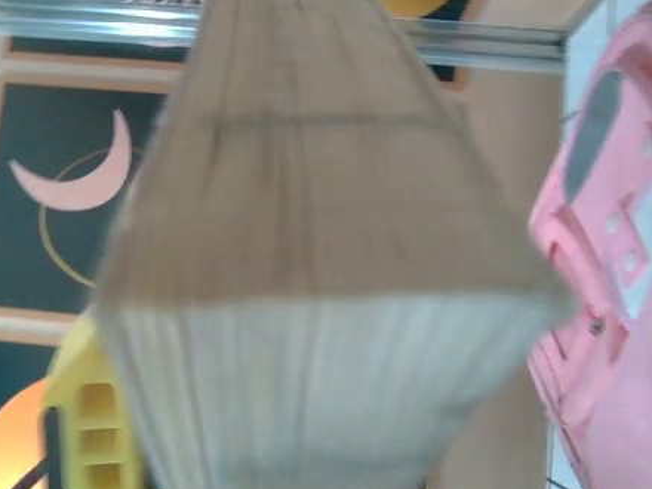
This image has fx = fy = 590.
In this image, the depth of point 280,446 is roughly 4.8cm.
The z-distance from the camera to point 629,313 is 37.4cm.
Point 129,168 appears at a camera distance of 75.1cm.
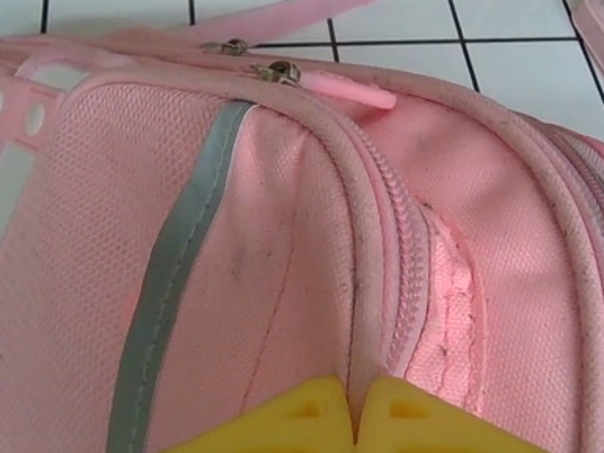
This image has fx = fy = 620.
In this image, the depth of point 545,90 is roughly 44.4cm.
The z-distance from the camera to point 278,430 is 7.7cm.
Point 201,171 appears at a camera distance of 14.1cm.
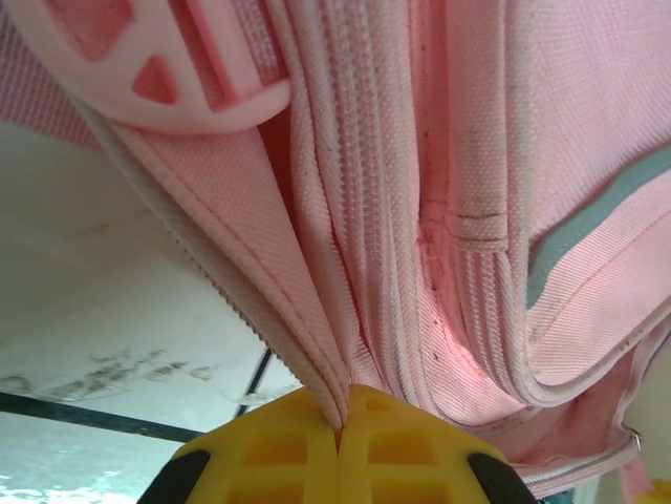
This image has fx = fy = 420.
In this image, the depth of point 131,222 is roughly 10.4cm.
The z-distance from the camera to point 100,352 is 10.3cm.
Point 143,334 appears at a camera distance of 11.0cm.
